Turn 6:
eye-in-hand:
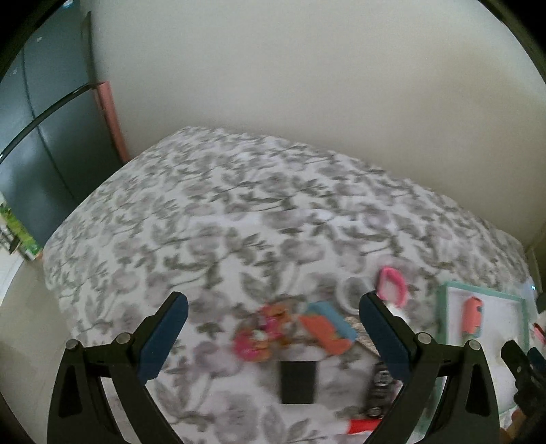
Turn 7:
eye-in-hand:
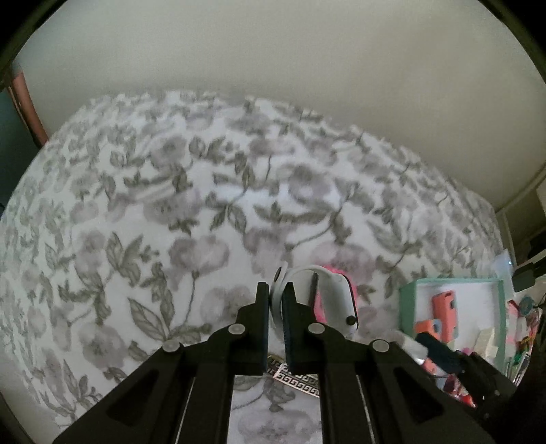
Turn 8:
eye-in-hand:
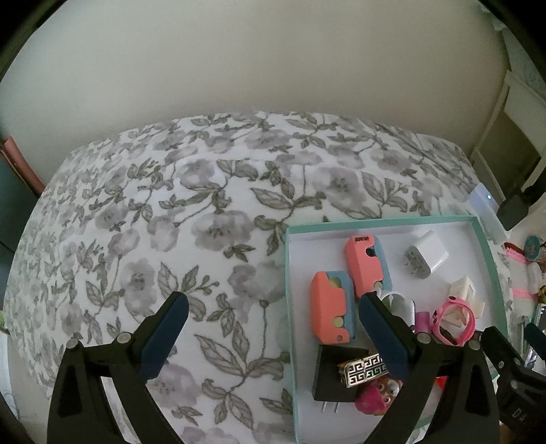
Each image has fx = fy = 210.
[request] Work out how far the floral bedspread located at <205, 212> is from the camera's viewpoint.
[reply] Depth: 26.5 centimeters.
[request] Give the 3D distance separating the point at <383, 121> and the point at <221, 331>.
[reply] Just about 50.5 centimeters.
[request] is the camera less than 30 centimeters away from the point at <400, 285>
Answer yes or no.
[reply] Yes
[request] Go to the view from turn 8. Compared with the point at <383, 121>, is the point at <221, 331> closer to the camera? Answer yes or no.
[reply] Yes
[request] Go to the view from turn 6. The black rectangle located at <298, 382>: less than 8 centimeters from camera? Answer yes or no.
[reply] No
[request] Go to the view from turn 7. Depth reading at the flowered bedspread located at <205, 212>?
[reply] Depth: 23.4 centimeters.
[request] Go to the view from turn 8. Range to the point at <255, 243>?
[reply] It's 23.8 centimeters away.
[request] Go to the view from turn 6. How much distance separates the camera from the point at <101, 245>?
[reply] I'd say 33.6 centimeters.
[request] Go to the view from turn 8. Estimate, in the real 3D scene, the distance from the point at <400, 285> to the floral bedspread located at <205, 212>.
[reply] Somewhere around 25.4 centimeters.
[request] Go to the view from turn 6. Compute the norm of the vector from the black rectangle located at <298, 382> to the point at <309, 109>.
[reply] Approximately 58.7 centimeters.
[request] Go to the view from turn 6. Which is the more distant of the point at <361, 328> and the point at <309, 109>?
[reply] The point at <309, 109> is the farther one.
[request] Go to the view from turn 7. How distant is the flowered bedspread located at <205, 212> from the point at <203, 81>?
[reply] 34.9 centimeters or so.
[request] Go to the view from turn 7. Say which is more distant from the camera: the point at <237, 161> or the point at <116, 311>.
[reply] The farther one is the point at <237, 161>.
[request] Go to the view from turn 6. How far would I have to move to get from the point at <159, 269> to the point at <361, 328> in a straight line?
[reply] Approximately 30.7 centimeters.
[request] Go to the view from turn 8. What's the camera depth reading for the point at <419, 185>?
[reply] It's about 26.3 centimeters away.
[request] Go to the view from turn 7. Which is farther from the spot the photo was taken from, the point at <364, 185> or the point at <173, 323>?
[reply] The point at <364, 185> is farther.
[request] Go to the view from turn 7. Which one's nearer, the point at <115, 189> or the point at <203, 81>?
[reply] The point at <115, 189> sits closer.
